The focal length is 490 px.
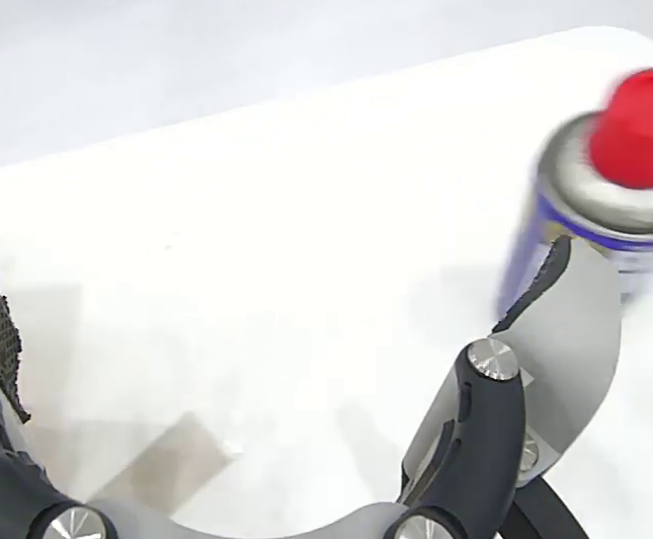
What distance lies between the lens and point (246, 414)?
34.3 cm

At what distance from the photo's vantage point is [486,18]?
4.436 feet

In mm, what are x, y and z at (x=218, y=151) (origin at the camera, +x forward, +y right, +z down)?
(449, -110, -109)

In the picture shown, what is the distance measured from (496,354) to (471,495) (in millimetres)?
25

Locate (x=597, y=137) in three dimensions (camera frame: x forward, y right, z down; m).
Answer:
(0.184, 0.098, -0.048)

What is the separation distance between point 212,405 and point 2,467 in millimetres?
292

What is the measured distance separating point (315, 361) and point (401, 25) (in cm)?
133.7

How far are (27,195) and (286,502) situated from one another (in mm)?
400

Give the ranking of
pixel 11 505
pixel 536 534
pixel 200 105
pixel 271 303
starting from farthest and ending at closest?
pixel 200 105 → pixel 271 303 → pixel 536 534 → pixel 11 505

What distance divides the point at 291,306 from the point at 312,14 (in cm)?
143.8

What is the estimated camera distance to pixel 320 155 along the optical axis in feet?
1.39

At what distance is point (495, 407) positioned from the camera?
0.08 metres

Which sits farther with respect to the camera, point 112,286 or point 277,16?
point 277,16

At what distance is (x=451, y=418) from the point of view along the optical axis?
87 millimetres

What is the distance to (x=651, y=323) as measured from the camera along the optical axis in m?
0.32

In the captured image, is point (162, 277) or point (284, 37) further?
point (284, 37)

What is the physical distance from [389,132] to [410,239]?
0.11m

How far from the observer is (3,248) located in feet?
1.48

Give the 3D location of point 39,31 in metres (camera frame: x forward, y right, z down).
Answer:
(1.848, -1.238, -1.001)

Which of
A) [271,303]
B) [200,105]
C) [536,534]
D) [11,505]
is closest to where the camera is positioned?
[11,505]

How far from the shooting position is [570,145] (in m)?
0.20

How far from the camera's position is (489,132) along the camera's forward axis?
0.40 meters

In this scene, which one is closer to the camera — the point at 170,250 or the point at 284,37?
the point at 170,250
